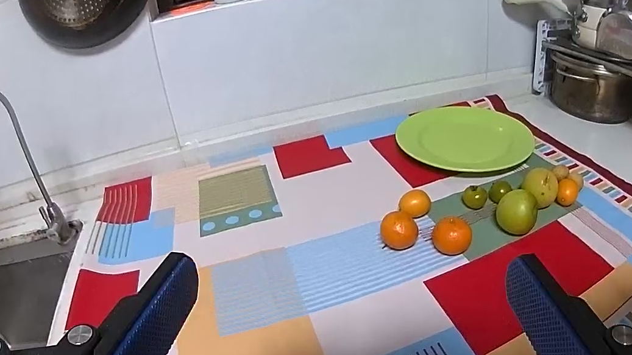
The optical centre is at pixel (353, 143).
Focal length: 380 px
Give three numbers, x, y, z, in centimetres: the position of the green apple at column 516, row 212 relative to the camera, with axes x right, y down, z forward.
(17.5, 6.8, 36.6)

